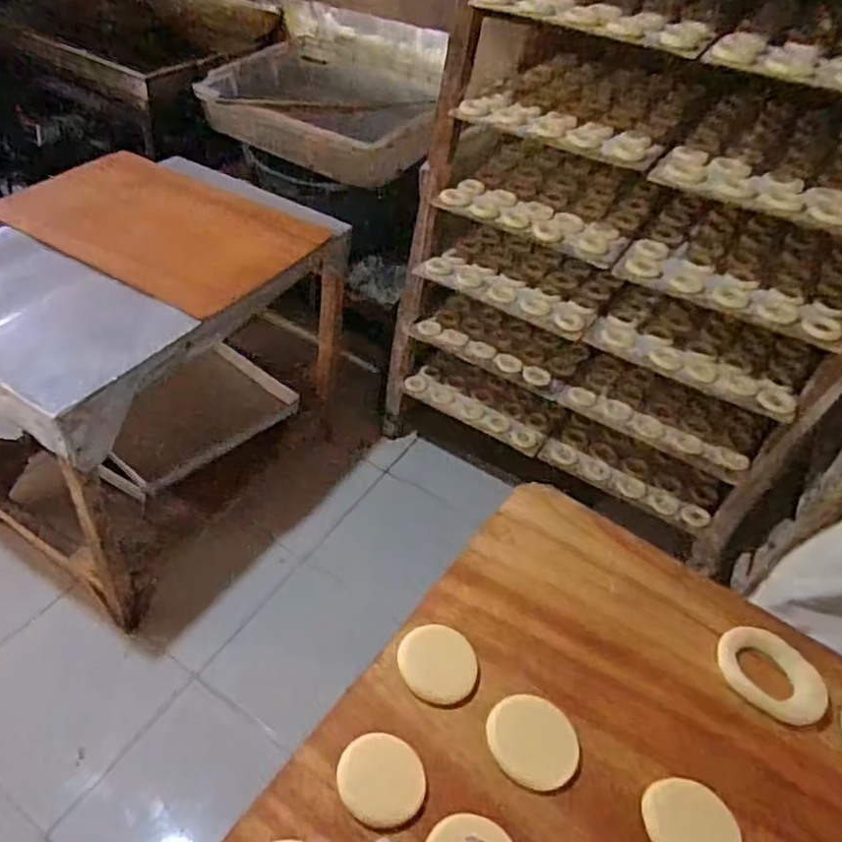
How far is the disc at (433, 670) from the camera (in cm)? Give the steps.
Edge pixels: (437, 623), (437, 706)
True size ≈ 7.1 cm
Apparent size = 706 − 623 = 83 px
Focal length ≈ 670 px
Depth = focal length × true size / apparent size = 670 × 7.1 / 83 = 57.3 cm
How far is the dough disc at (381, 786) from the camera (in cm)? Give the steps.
Edge pixels: (381, 732), (381, 829)
True size ≈ 7.4 cm
Apparent size = 829 − 732 = 97 px
Depth = focal length × true size / apparent size = 670 × 7.4 / 97 = 51.1 cm
